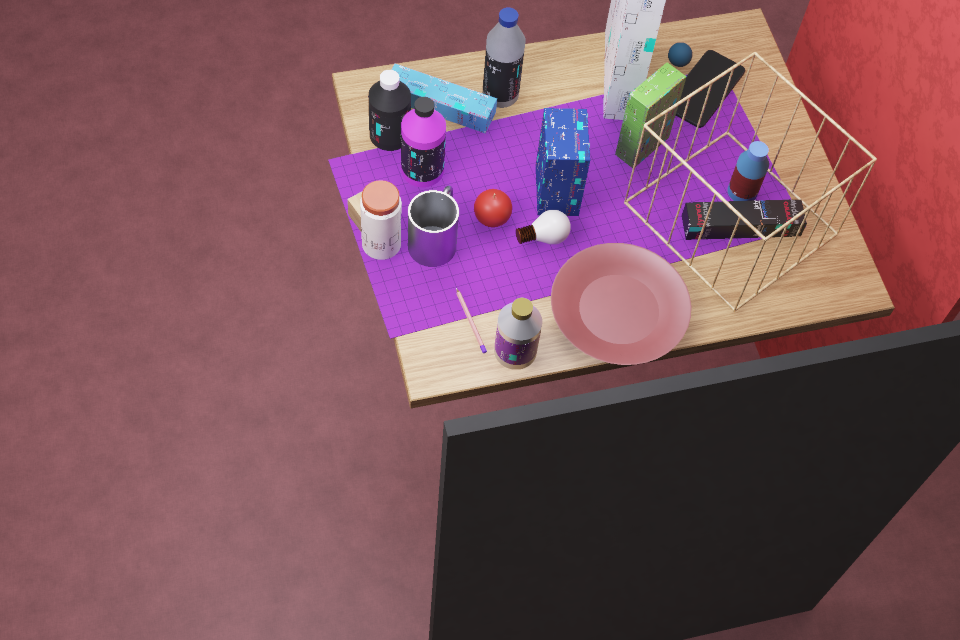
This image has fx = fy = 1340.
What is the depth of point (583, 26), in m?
3.430
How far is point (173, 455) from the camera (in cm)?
279.2
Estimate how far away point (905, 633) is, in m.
2.687
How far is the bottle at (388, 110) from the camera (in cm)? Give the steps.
Actual size ≈ 6.4 cm
Edges: (369, 110), (410, 110)
Apparent size = 410 - 369 = 41 px
Distance = focal length * actual size / apparent size = 1340 * 6.4 / 41 = 209.2 cm
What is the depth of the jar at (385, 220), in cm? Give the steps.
Actual size ≈ 5.8 cm
Edges: (361, 220), (400, 220)
Apparent size = 400 - 361 = 39 px
Distance = focal length * actual size / apparent size = 1340 * 5.8 / 39 = 199.3 cm
